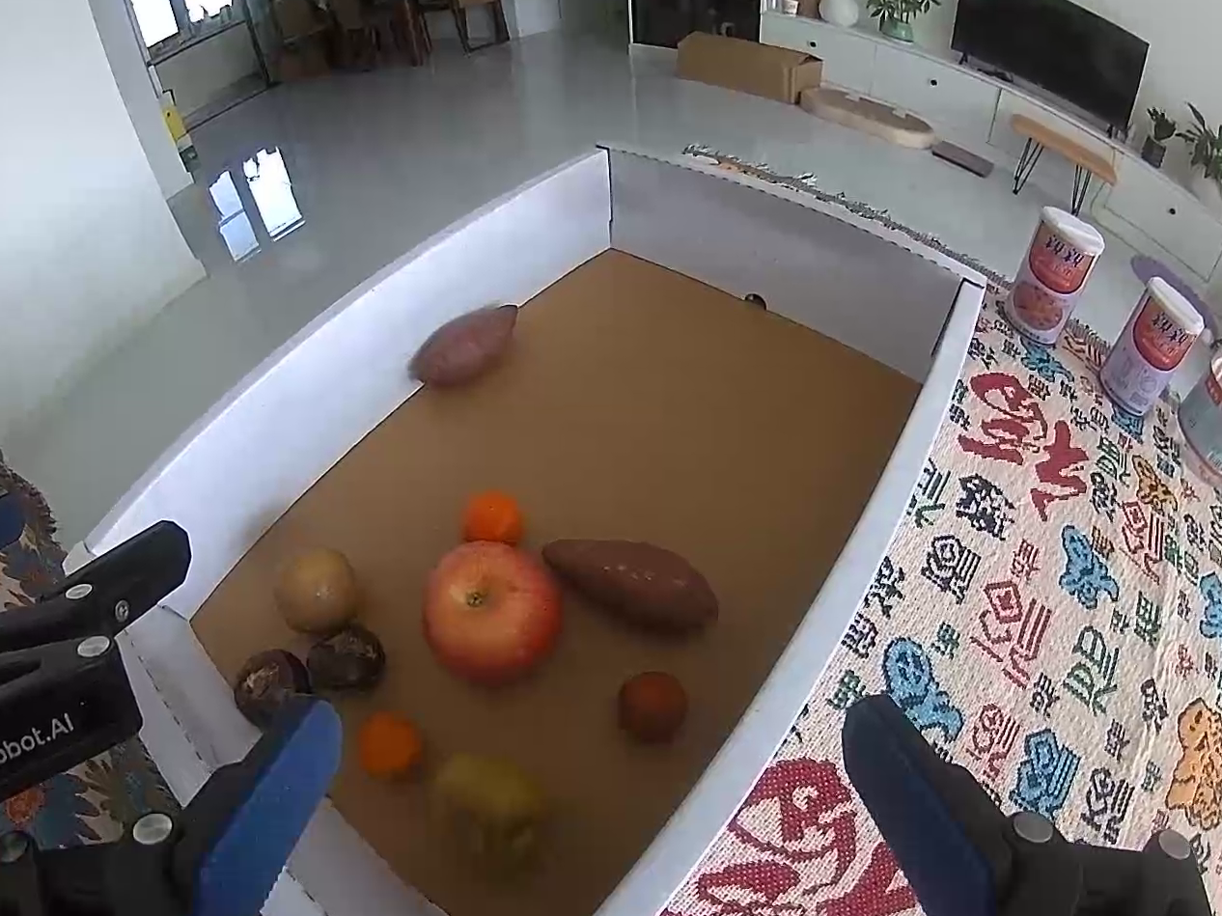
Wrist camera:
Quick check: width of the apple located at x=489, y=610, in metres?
~0.062 m.

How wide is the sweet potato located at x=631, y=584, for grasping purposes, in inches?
~1.5 in.

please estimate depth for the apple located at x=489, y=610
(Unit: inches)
~9.8 in.

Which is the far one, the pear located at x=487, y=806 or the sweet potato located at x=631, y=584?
The sweet potato.

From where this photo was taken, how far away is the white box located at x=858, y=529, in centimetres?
~21.0 cm.

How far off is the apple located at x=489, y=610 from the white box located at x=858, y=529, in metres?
~0.154 m.

